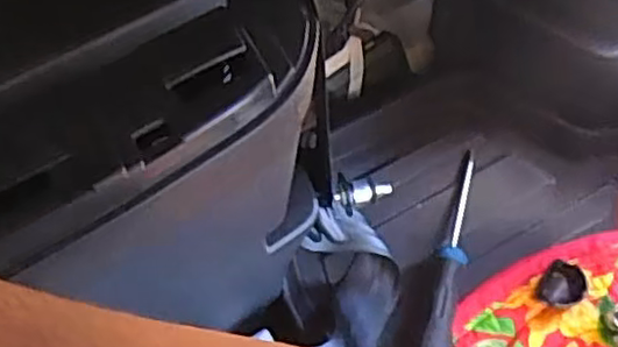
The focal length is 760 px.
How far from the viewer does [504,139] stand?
690mm

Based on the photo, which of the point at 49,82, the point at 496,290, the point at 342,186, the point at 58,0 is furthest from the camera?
the point at 496,290

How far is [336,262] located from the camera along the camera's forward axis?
2.096ft

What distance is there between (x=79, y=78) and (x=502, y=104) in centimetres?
47.1

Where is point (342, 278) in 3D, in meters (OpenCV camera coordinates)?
(0.028, 0.088, 0.637)

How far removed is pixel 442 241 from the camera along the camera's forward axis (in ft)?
2.152

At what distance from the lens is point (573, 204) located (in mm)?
677

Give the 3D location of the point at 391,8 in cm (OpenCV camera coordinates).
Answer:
(8.5, -17.1, 79.0)

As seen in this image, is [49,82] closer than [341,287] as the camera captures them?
Yes

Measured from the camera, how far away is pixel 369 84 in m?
0.716

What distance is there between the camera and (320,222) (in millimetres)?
529

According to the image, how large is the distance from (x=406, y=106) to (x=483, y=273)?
6.25 inches

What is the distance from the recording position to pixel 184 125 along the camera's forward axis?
29.2 cm

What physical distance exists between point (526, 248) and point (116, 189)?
46.5 cm

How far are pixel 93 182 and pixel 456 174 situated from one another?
0.457 m

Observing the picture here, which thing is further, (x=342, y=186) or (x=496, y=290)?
(x=496, y=290)

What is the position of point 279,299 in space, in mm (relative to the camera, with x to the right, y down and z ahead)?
(-24, 100, 604)

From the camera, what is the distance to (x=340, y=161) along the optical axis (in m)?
0.683

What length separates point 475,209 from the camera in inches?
26.40

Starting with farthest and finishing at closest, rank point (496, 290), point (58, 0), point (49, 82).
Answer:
1. point (496, 290)
2. point (58, 0)
3. point (49, 82)

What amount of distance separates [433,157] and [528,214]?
9.5 centimetres
